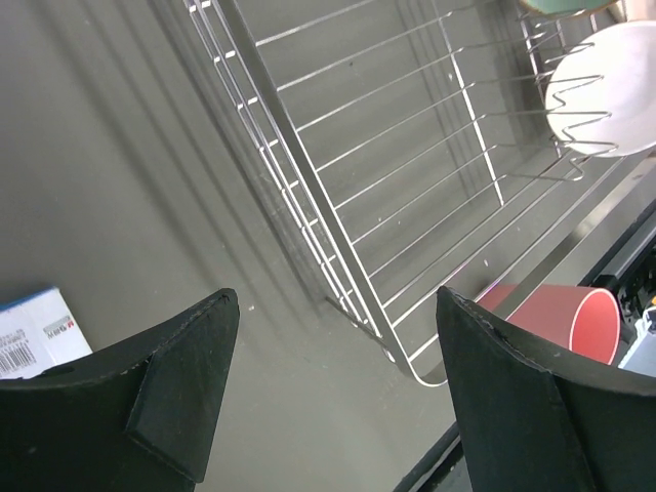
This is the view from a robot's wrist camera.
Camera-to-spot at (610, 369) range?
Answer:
7.6 cm
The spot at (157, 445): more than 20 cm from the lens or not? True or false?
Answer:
False
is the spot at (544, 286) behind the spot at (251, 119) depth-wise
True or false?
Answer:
True
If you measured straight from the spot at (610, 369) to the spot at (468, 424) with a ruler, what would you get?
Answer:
4.7 cm
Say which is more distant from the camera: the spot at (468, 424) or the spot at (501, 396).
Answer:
The spot at (468, 424)
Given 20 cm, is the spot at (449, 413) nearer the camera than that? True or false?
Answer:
False
